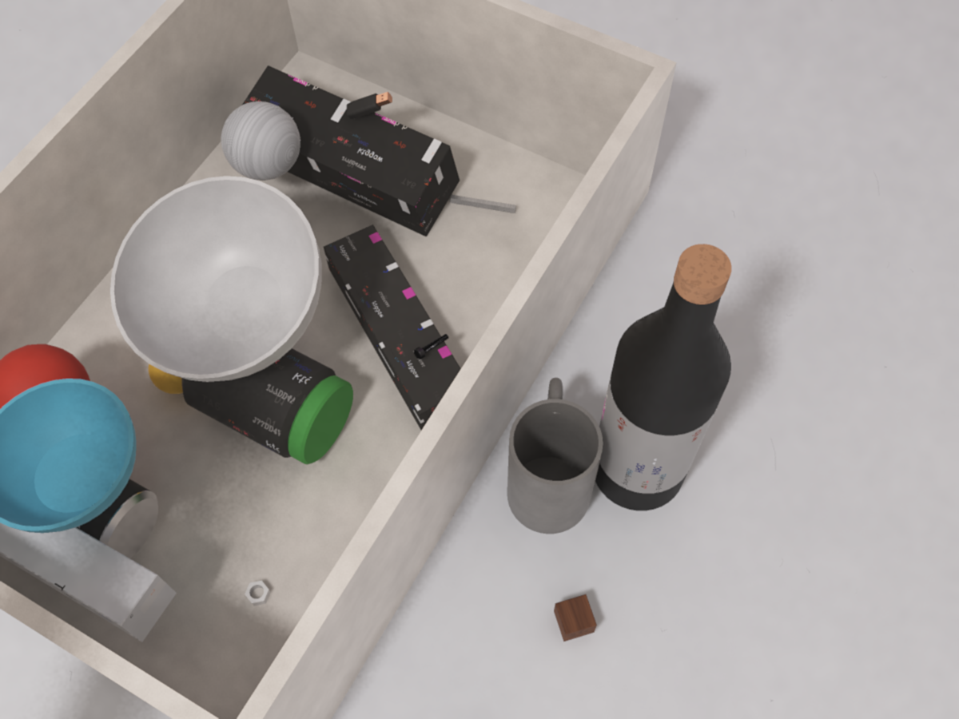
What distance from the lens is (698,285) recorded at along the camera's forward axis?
58.2 centimetres

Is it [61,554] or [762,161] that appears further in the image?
[762,161]

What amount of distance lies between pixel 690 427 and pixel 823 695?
0.242 m

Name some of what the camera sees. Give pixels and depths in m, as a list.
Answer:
- box [392, 319]: 0.874 m
- mug [552, 454]: 0.850 m

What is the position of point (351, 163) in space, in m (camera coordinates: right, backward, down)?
(-0.112, -0.916, -0.172)

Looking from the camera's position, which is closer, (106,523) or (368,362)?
(106,523)

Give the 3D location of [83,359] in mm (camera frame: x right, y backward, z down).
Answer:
(-342, -902, 0)

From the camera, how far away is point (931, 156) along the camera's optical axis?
0.999 meters

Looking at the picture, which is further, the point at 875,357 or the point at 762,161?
the point at 762,161

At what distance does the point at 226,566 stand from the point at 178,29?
44.8 cm

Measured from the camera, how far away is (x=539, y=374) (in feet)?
2.934

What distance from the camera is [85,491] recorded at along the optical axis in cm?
73.7

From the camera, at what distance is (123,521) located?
774mm

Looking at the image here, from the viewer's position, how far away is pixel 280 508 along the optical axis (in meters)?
0.837

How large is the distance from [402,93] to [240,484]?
16.80 inches

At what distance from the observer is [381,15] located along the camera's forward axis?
95.3 centimetres

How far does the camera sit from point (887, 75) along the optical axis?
41.24 inches

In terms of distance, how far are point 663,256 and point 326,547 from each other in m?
0.397
